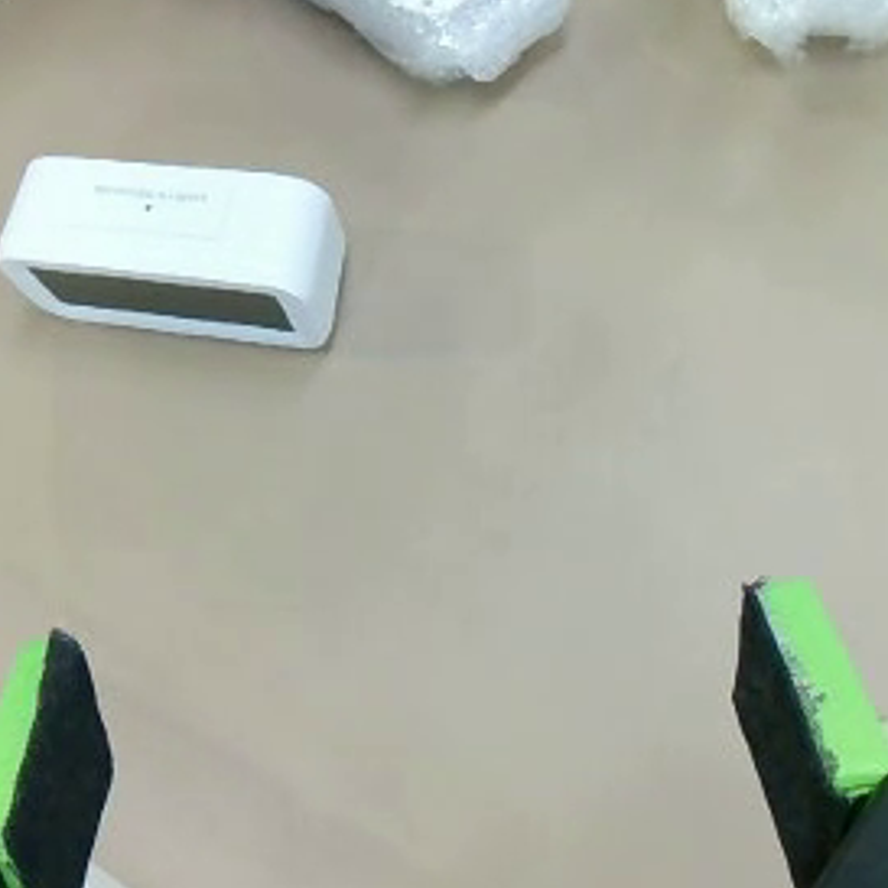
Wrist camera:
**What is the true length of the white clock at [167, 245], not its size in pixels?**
13.9 cm.

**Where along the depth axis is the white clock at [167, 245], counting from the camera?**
45.1 cm.

